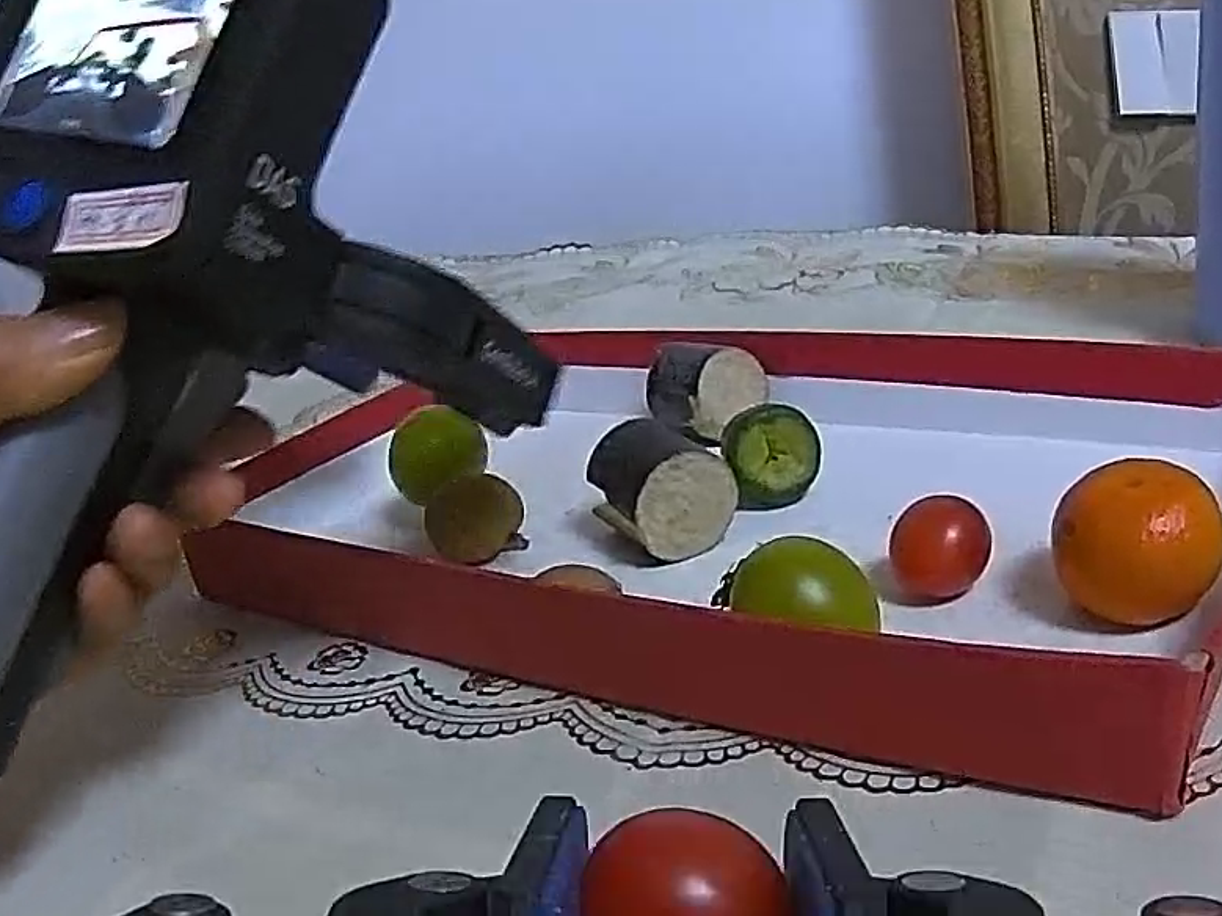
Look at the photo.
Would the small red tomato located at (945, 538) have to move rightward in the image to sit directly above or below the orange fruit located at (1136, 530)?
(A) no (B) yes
B
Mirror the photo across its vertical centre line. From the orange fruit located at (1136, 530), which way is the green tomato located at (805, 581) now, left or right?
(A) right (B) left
A
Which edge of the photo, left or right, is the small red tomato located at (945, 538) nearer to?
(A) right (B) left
A
